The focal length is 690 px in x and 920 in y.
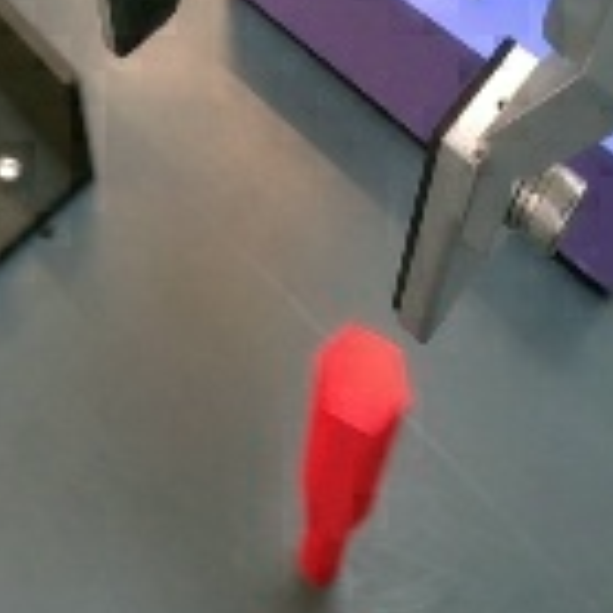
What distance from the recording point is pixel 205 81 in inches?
13.63

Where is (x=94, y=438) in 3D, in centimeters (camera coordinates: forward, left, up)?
(26.1, 8.2, -3.8)

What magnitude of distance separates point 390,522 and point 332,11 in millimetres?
183

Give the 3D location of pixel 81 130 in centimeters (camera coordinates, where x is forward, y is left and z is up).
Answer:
(29.2, 9.9, 5.8)

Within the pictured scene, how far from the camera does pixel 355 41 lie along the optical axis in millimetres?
333

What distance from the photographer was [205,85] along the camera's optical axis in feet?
1.13

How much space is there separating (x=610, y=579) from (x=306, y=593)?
0.11m

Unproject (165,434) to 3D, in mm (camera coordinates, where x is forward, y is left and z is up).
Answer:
(264, 55, -37)

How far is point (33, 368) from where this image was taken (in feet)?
0.89

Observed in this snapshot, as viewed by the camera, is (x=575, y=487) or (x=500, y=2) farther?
(x=500, y=2)

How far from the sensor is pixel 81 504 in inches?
9.83

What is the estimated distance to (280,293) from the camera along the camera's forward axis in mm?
296

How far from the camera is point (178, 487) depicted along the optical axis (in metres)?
0.26

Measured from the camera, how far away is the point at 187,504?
25.4cm

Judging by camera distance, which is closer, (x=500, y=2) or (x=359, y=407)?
(x=359, y=407)

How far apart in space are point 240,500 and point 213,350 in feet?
0.16

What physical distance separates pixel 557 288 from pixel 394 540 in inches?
4.59

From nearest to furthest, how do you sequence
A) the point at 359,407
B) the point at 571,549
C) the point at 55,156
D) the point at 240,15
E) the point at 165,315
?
the point at 359,407, the point at 571,549, the point at 165,315, the point at 55,156, the point at 240,15

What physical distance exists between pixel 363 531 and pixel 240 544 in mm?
45

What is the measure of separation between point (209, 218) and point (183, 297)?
0.112 ft

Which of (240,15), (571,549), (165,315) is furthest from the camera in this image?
(240,15)

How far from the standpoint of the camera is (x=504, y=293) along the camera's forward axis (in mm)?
307

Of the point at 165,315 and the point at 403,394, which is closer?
the point at 403,394
